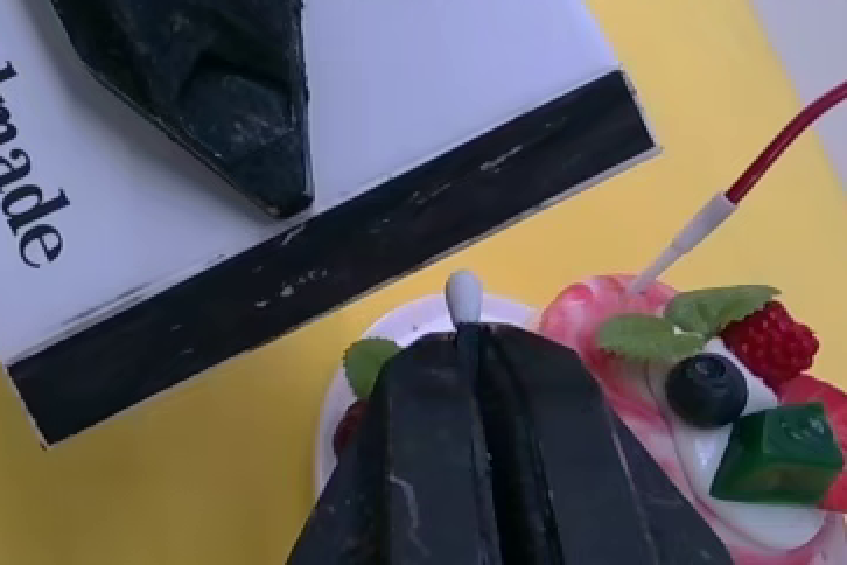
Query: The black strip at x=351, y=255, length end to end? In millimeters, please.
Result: 82 mm
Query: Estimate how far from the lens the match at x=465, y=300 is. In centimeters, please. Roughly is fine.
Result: 11 cm
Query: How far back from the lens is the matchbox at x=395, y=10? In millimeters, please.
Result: 113 mm
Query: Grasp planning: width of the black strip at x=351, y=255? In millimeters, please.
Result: 11 mm
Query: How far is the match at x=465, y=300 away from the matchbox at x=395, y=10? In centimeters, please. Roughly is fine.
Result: 4 cm
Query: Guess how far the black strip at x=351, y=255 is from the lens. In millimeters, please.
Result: 110 mm
